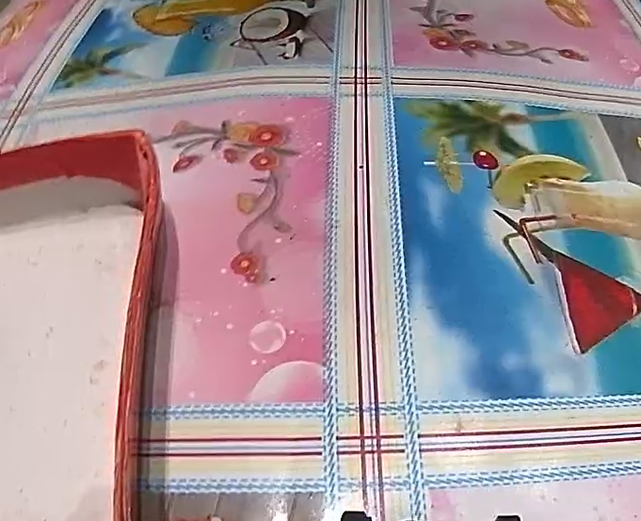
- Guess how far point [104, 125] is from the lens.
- approx. 21.4 centimeters
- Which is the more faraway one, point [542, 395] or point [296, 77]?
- point [296, 77]
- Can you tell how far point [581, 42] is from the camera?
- approx. 24.5 centimeters
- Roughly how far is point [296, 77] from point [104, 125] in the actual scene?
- approx. 7.7 centimeters
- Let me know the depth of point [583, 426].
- approx. 13.2 centimeters
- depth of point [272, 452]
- approx. 13.4 centimeters
